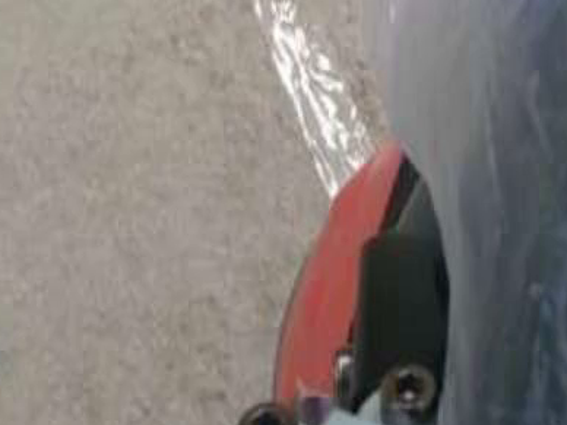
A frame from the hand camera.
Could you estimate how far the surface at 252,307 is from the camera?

Looks like 451 mm.

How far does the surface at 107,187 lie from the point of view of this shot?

I'd say 449 mm.

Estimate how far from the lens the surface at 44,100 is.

The camera is 453 mm from the surface at 44,100.

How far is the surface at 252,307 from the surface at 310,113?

Roughly 108 mm in a straight line.

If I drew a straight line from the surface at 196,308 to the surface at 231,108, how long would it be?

Straight line: 101 mm.

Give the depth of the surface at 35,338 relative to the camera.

Approximately 426 mm.

